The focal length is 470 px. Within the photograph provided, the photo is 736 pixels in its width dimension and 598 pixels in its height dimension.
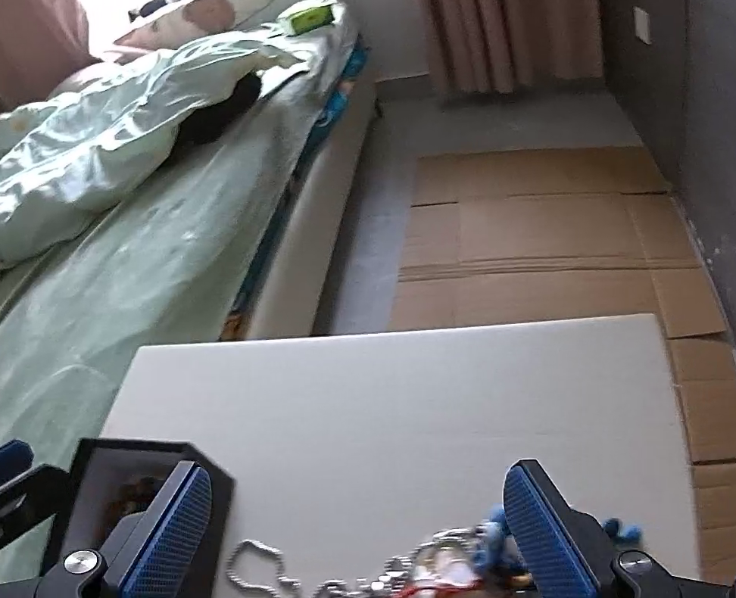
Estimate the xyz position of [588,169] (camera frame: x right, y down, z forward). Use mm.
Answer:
(579, -353, 1104)

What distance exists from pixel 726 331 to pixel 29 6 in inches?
95.97

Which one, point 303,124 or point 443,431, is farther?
point 303,124

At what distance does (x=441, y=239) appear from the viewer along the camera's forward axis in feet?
3.480

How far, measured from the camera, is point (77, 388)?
1.285 feet

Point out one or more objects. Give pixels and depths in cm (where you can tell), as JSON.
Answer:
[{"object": "blue bracelet", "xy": [492, 533]}, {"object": "box", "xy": [197, 590], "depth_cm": 21.9}]

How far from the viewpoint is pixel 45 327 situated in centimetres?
49.0

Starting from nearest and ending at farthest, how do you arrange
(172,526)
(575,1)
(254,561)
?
1. (172,526)
2. (254,561)
3. (575,1)

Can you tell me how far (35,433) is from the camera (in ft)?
1.194

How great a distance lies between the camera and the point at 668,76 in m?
0.832

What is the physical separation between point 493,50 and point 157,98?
105.3 centimetres

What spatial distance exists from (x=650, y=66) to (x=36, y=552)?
144.3cm

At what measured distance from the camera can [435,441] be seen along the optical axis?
0.877ft

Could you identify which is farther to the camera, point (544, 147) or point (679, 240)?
point (544, 147)

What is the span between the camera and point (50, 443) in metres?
0.353

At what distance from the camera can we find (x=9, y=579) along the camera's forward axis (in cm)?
25.5

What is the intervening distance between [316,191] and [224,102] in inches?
10.15

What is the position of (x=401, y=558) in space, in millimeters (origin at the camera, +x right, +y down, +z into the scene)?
(19, 139, 224)
